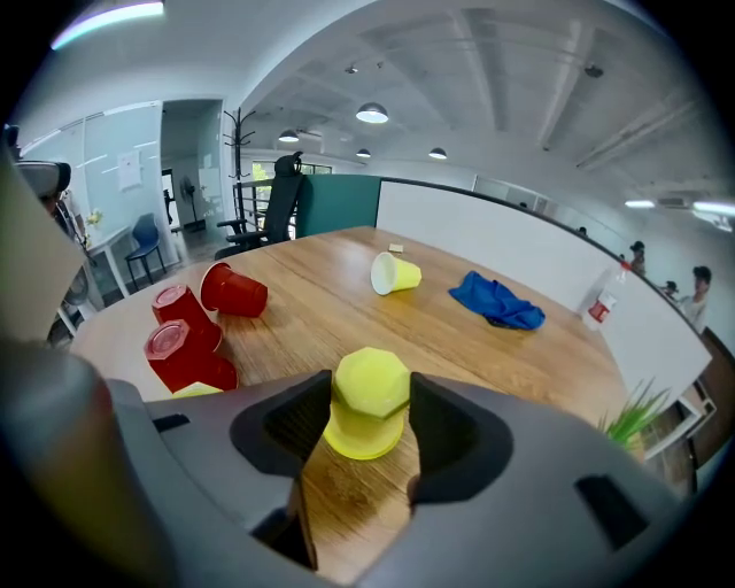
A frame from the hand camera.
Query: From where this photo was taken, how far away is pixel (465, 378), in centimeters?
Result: 18.3 cm
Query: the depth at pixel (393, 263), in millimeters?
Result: 285 mm
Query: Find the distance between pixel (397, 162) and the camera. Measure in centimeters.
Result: 499.1 cm
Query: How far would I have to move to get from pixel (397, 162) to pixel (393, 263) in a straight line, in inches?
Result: 252.1 in
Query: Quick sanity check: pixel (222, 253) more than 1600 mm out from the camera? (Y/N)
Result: N
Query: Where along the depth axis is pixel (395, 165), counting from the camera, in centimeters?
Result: 509.3 cm
